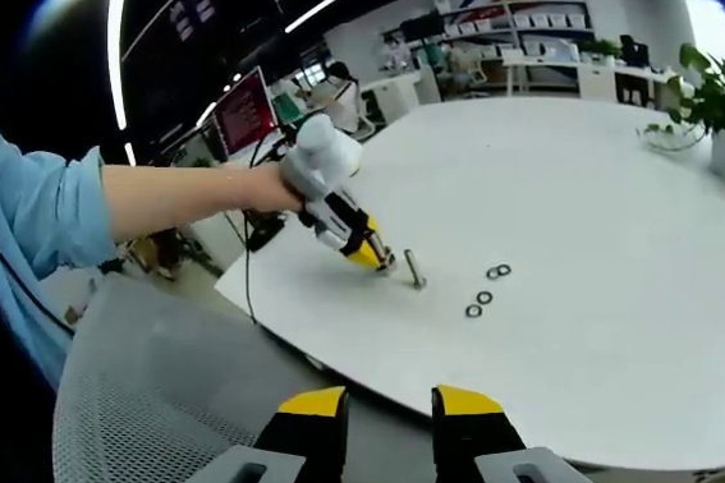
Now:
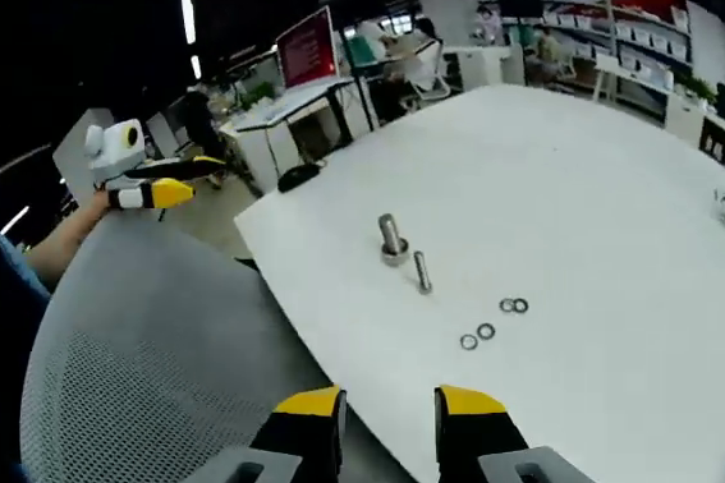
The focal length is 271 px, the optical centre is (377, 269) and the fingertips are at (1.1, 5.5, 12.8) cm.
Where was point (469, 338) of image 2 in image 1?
[472, 308]
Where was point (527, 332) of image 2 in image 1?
[517, 288]
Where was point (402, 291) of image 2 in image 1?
[399, 293]
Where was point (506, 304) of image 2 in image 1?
[492, 272]
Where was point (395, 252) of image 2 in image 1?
[384, 262]
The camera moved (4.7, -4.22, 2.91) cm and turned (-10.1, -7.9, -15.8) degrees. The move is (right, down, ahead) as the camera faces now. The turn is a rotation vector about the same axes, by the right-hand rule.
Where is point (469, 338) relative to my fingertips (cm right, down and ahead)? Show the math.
In image 1: (472, 308)
Lens distortion: small
With the camera's turn undone = (472, 308) rotated by (10.1, 7.9, 15.8) degrees = (505, 292)
Shift in y = 292 - 338 = -46 px
Pixels from centre = 292 - 269 = 23 px
Depth = (focal length * move down - pixels from centre * move ahead) / shift = (271 * (-4.22) - 23 * 2.91) / (-46) = (-1143.62 - 66.93) / (-46) = -1210.55 / (-46) = 26.3 cm
Right of the camera ~ 9.6 cm
Down from the camera ~ 7.2 cm
From the fingertips = (right, down, depth) - fingertips = (9.6, 7.2, 26.3) - (1.1, 5.5, 12.8) = (8.5, 1.7, 13.5) cm
Between the fingers? no
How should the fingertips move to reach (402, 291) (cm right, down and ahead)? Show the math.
In image 1: (399, 293)
Lens distortion: small
With the camera's turn undone = (399, 293) rotated by (10.1, 7.9, 15.8) degrees = (436, 256)
Shift in y = 256 - 291 = -35 px
Pixels from centre = 256 - 269 = -13 px
Depth = (focal length * move down - pixels from centre * move ahead) / shift = (271 * (-4.22) - (-13) * 2.91) / (-35) = (-1143.62 - (-37.83)) / (-35) = -1105.79 / (-35) = 31.6 cm
Right of the camera = (x - centre x) * depth / focal length = (402 - 377) * 31.6 / 271 = 2.9 cm
Down from the camera = (y - centre y) * depth / focal length = (291 - 269) * 31.6 / 271 = 2.6 cm
From the fingertips = (right, down, depth) - fingertips = (2.9, 2.6, 31.6) - (1.1, 5.5, 12.8) = (1.8, -2.9, 18.8) cm
Between the fingers? no
